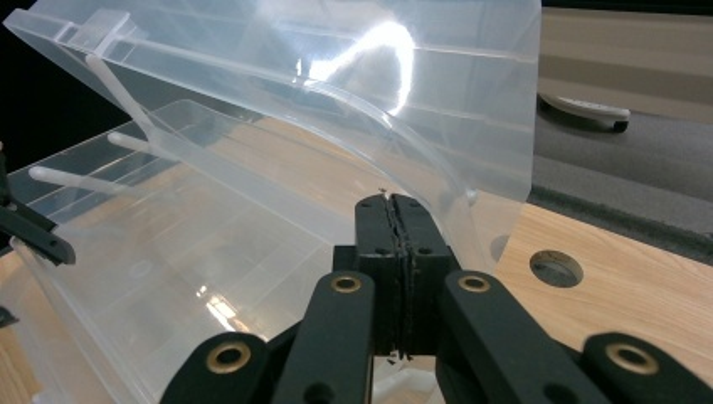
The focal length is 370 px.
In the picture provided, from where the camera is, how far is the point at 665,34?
1.007 metres

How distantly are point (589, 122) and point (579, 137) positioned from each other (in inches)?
6.20

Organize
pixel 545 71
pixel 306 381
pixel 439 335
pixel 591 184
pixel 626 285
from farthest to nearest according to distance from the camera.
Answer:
pixel 591 184 > pixel 545 71 > pixel 626 285 > pixel 439 335 > pixel 306 381

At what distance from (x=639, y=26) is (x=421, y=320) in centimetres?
134.1

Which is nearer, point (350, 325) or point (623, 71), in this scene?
point (350, 325)

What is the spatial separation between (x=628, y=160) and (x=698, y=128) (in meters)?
0.436

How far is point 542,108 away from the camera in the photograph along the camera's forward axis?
1849 mm

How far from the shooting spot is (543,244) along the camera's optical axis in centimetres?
40.0

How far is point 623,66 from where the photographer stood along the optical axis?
110.4 centimetres

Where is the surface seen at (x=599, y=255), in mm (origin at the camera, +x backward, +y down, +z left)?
(-382, 56, -257)

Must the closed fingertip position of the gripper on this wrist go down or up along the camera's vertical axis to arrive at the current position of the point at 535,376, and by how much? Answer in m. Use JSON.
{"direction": "down", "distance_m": 0.018}

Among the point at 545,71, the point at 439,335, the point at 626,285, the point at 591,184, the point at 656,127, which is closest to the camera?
the point at 439,335

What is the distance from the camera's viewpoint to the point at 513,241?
40.6cm

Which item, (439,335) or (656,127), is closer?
(439,335)

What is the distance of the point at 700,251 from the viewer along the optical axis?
1099 mm

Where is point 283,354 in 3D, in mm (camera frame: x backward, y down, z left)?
(-65, 27, 13)

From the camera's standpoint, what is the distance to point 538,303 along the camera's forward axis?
34.4 centimetres

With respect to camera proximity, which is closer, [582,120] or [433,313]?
[433,313]

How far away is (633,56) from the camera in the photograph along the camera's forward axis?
1075 mm

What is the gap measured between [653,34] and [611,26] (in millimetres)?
107

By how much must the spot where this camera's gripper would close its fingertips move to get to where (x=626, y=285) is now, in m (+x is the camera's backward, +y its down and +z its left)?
(-0.239, 0.074, -0.253)

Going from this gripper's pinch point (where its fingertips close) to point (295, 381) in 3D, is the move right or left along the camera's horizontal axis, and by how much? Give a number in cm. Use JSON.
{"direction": "left", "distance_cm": 1.7}

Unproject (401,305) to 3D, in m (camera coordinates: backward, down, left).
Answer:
(-0.086, 0.024, -0.011)

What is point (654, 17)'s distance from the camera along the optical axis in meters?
1.002

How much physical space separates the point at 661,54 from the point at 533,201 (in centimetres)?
56.1

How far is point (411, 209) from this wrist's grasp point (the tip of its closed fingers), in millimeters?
10

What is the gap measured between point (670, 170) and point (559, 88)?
1.944 ft
